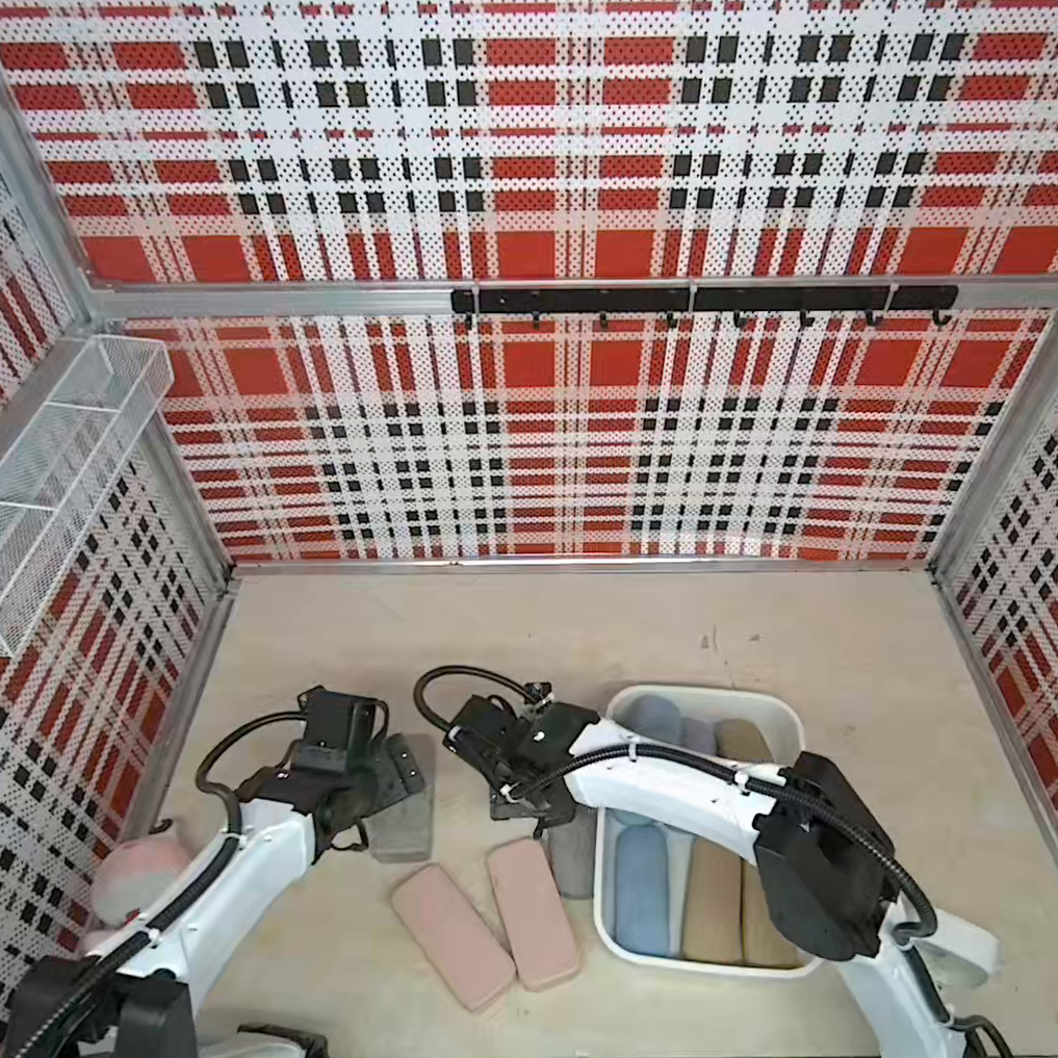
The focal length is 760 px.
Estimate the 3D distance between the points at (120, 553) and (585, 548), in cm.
69.1
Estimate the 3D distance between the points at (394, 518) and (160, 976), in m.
0.887
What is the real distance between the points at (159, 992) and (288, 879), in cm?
15.9
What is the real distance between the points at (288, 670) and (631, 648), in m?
0.504
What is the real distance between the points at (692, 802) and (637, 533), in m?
0.762
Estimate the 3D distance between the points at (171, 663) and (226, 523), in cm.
23.6
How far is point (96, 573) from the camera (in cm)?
95.4
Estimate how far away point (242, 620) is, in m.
1.177
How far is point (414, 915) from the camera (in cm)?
86.2
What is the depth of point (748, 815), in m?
0.534
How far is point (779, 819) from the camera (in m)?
0.529
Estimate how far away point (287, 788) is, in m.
0.617
